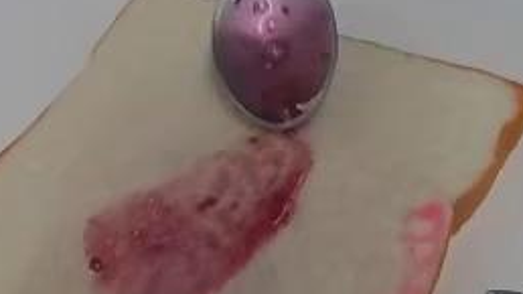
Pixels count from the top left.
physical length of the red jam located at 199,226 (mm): 50
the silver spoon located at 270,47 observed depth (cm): 17.9
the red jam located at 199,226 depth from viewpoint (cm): 17.3
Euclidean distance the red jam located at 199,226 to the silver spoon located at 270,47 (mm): 44
